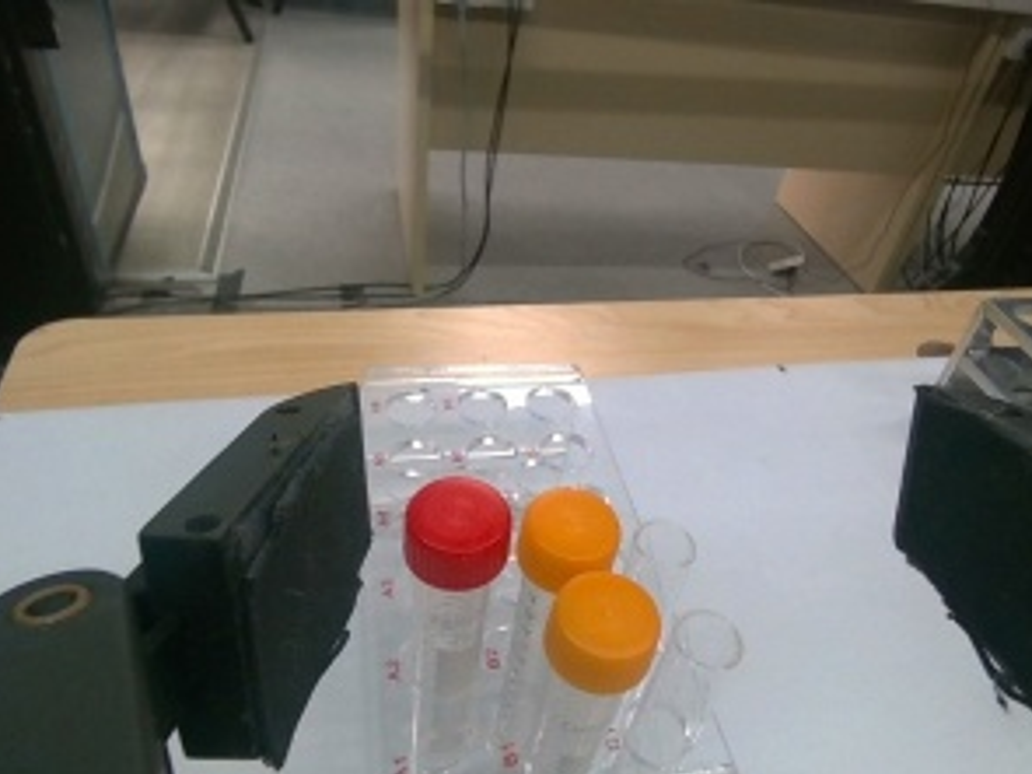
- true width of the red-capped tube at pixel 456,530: 2.0 cm
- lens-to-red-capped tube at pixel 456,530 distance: 14.6 cm
